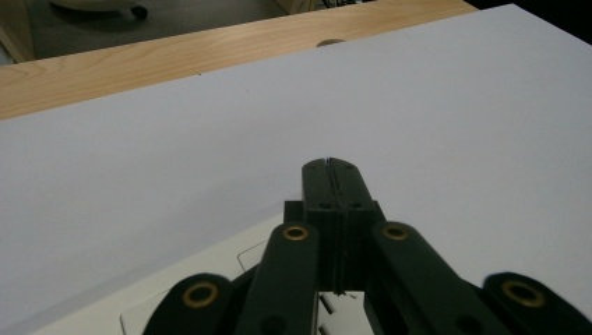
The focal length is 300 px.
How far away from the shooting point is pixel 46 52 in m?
1.247

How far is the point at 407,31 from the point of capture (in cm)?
30.6

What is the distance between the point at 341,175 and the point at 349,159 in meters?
0.099

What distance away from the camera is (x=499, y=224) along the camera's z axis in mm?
173

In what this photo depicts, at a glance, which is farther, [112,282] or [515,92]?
[515,92]

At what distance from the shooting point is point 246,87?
22.6 centimetres

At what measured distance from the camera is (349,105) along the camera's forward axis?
0.225 meters

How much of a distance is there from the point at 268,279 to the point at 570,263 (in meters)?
0.187

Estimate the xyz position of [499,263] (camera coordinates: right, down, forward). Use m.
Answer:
(0.107, 0.050, 0.158)

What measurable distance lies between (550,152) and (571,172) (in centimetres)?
1.8

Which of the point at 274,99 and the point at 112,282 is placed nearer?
the point at 112,282

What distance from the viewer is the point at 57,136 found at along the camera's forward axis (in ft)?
0.595

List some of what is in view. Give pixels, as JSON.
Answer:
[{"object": "strip", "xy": [210, 268]}]

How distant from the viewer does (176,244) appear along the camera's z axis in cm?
14.8

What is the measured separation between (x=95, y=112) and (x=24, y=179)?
0.056 metres

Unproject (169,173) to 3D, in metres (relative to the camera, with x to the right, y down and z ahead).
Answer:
(-0.073, 0.003, 0.173)

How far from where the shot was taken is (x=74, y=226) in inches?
5.85

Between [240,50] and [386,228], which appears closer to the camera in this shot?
[386,228]
